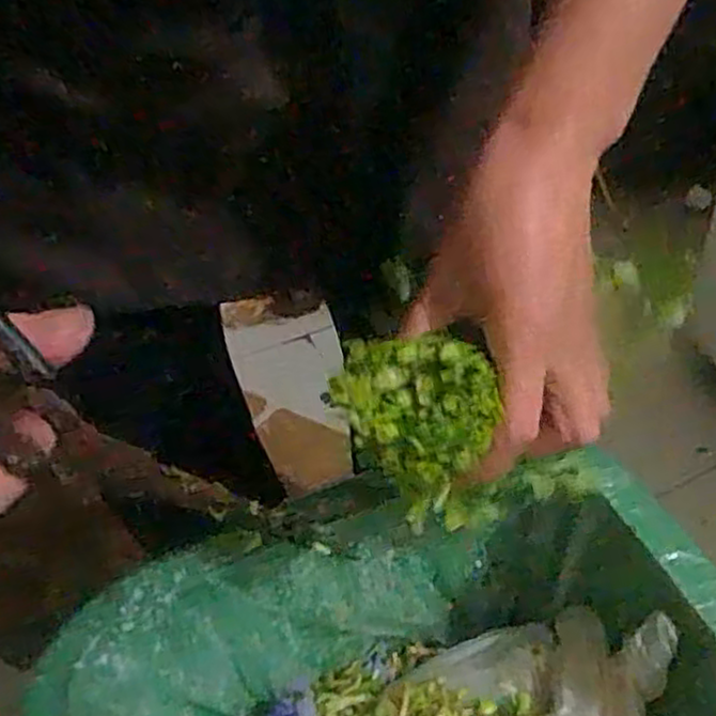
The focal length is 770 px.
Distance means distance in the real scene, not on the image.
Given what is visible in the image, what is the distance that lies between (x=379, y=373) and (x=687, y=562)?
0.256 meters

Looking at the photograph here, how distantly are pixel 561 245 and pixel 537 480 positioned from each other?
6.89 inches

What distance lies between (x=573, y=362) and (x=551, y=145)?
0.095m

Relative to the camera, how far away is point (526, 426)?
0.342 metres

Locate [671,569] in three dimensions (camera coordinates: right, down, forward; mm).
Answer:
(195, 130, 446)

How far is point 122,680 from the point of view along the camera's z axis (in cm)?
49.1

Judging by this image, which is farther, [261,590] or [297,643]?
[297,643]

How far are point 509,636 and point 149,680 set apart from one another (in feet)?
0.863

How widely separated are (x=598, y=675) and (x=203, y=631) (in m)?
0.274

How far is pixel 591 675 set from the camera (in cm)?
49.9

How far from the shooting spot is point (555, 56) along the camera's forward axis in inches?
13.60

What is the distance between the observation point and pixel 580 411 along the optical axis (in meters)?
0.354

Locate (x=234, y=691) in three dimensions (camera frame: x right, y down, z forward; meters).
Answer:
(-0.093, 0.254, 0.570)

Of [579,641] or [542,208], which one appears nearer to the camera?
[542,208]

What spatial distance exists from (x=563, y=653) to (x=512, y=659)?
46 mm

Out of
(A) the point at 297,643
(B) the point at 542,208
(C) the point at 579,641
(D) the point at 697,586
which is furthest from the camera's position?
(A) the point at 297,643

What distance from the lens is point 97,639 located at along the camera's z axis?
0.467 m

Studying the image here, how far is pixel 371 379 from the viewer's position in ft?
1.100

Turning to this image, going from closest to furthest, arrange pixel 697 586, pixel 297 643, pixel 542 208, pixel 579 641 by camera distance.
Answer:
pixel 542 208, pixel 697 586, pixel 579 641, pixel 297 643

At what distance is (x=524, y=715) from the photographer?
1.689 ft

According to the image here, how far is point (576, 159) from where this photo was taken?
0.355 m

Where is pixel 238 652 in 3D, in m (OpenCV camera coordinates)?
(-0.086, 0.215, 0.551)
